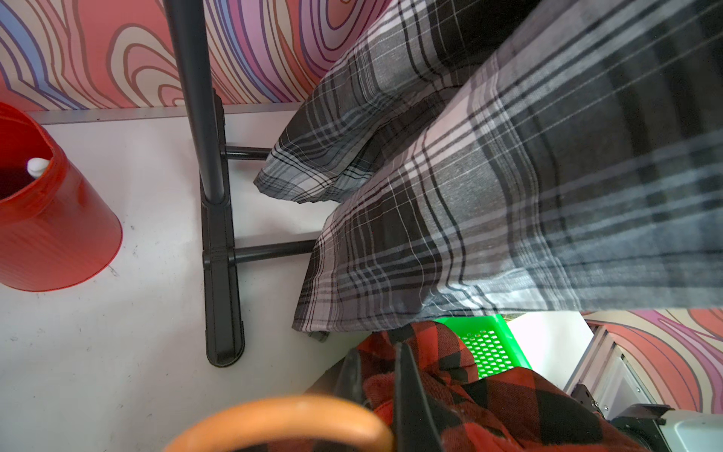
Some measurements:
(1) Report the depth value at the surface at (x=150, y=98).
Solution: Measured from the camera, the surface at (x=150, y=98) is 40.2 centimeters away.
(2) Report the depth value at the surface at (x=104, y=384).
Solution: Measured from the camera, the surface at (x=104, y=384) is 25.5 centimeters away.
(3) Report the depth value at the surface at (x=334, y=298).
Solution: Measured from the camera, the surface at (x=334, y=298) is 24.2 centimeters away.
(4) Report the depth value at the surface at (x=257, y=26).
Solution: Measured from the camera, the surface at (x=257, y=26) is 39.5 centimeters away.
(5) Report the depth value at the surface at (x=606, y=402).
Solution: Measured from the camera, the surface at (x=606, y=402) is 53.6 centimeters away.
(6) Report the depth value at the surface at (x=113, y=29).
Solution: Measured from the camera, the surface at (x=113, y=29) is 31.8 centimeters away.
